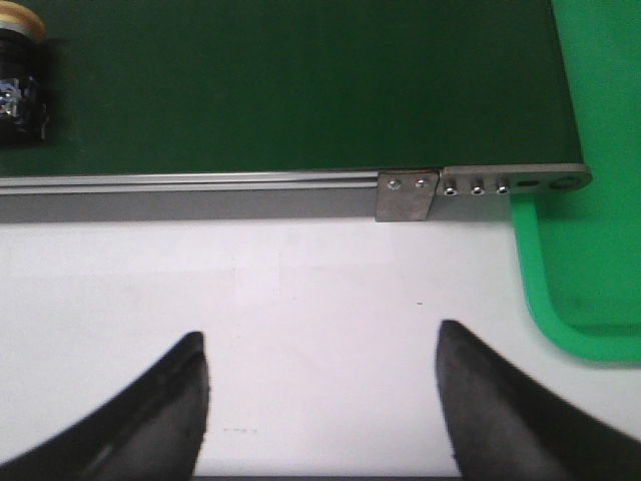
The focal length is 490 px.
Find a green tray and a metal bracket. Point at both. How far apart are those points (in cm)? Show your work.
Green tray: pixel (579, 237), depth ≈ 31.9 cm
Metal bracket: pixel (404, 190), depth ≈ 28.9 cm
Difference across the image ≈ 12.1 cm
Depth difference = 31.9 − 28.9 = 3.0 cm
Distance = √(difference across the image² + depth difference²) = √(12.1² + 3.0²) = 12.5 cm
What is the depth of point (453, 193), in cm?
27.8
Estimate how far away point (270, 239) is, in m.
0.335
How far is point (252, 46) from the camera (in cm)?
30.3
